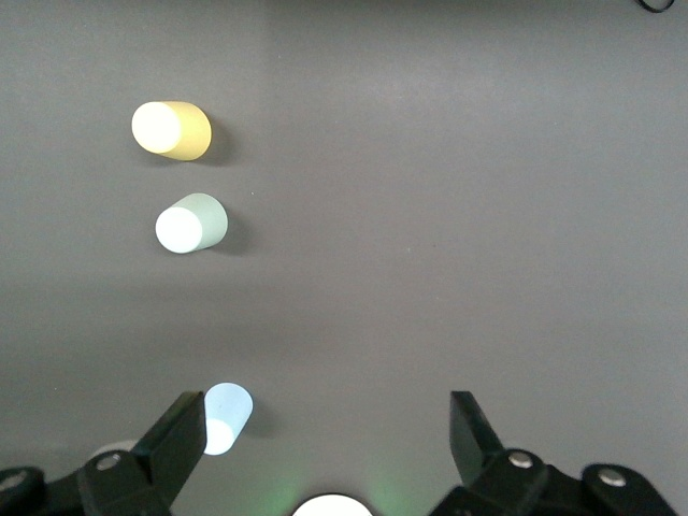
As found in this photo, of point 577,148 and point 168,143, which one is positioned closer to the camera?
point 168,143

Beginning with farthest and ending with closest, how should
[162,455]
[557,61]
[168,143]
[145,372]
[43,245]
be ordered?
[145,372]
[43,245]
[557,61]
[168,143]
[162,455]

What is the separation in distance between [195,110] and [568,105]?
1.624ft

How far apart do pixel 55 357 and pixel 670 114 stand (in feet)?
3.133

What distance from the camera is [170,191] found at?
0.575 metres

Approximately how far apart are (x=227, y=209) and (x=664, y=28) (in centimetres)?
62.5

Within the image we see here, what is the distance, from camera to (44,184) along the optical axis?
56.8 cm

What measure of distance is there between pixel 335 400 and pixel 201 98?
1.582 ft

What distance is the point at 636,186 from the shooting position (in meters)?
0.584

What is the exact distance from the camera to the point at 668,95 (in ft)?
1.824

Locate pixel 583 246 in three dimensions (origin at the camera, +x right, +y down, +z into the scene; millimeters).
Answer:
(345, -19, 604)

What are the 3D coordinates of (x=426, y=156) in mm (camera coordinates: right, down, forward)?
(109, -141, 569)

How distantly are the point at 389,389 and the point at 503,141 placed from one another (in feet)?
1.327

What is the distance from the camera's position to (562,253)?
60.6cm

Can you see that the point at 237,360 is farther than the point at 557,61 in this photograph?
Yes

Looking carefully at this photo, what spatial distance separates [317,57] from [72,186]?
1.243 ft

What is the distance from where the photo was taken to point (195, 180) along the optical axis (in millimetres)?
572

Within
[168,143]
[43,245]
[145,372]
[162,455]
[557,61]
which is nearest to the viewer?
[162,455]

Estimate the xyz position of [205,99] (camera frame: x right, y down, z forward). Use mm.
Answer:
(-186, -212, 546)

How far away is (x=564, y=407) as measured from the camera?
669mm

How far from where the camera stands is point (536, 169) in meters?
0.576

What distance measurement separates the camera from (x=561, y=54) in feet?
1.773

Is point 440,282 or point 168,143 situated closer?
point 168,143
